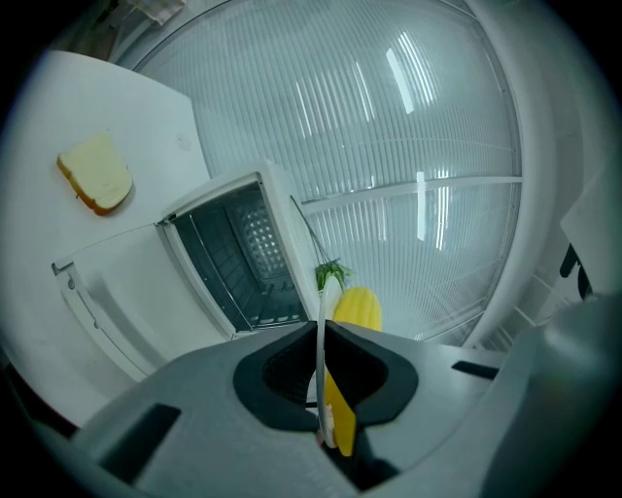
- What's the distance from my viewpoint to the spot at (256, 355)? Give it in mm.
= 56
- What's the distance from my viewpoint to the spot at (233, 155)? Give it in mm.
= 395
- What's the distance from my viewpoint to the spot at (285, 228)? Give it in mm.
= 225
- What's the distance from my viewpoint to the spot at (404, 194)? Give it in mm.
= 474
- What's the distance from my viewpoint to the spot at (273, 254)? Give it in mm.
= 517
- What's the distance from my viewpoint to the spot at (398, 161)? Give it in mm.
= 420
